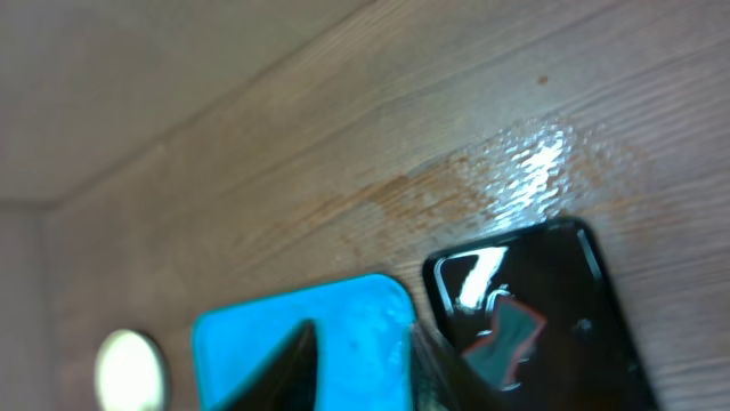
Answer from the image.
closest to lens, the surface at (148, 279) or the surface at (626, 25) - The surface at (626, 25).
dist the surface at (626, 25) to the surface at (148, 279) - 87 centimetres.
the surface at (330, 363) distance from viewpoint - 53 centimetres.
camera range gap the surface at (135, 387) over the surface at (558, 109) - 31 centimetres.
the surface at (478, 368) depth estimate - 43 centimetres.
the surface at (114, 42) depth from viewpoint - 50 centimetres.
